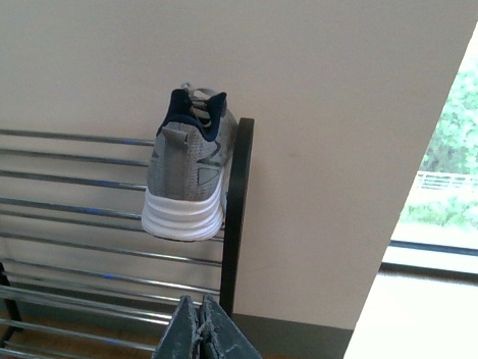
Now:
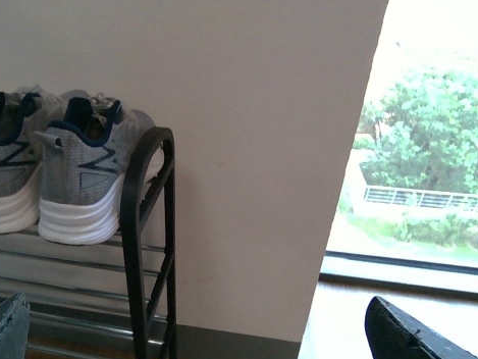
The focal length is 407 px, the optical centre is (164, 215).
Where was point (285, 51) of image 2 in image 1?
[277, 39]
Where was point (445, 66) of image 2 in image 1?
hidden
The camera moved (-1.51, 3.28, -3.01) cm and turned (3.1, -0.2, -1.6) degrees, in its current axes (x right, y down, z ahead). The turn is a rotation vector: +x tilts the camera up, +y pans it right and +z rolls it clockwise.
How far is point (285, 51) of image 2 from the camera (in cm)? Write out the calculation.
In image 1: (277, 39)
Lens distortion: small
Corrected for the turn = (277, 39) rotated by (-3.1, 0.2, 1.6) degrees = (281, 68)
Shift in y = 68 - 51 = 17 px
Pixels from centre = 68 - 215 = -147 px
Depth = (focal length * move down - pixels from centre * move ahead) / shift = (407 * 3.28 - (-147) * (-3.01)) / 17 = (1334.96 - 442.47) / 17 = 892.49 / 17 = 52.5 cm
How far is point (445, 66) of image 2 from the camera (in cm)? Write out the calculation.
In image 1: hidden, so can't triangulate
Depth: about 89.4 cm
